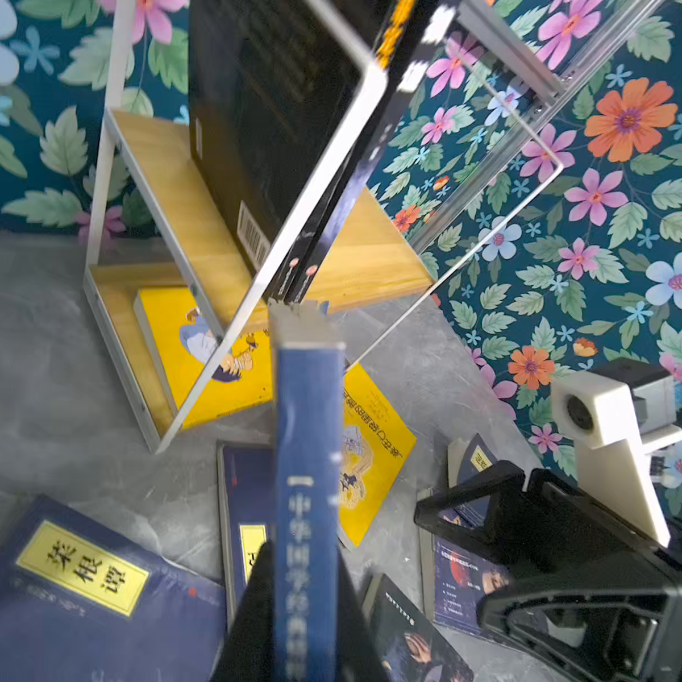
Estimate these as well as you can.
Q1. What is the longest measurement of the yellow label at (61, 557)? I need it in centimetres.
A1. Tip to tip, the yellow label at (61, 557) measures about 9.1 centimetres.

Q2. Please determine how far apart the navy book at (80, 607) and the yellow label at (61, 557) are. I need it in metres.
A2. Measured in 3D, the distance from the navy book at (80, 607) to the yellow label at (61, 557) is 0.037 metres.

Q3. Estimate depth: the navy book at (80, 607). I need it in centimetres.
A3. From the viewpoint of this photo, the navy book at (80, 607) is 28.4 centimetres away.

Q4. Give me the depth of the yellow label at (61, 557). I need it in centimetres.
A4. From the viewpoint of this photo, the yellow label at (61, 557) is 28.9 centimetres away.

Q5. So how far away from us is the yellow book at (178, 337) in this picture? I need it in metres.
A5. The range from the camera to the yellow book at (178, 337) is 0.401 metres.

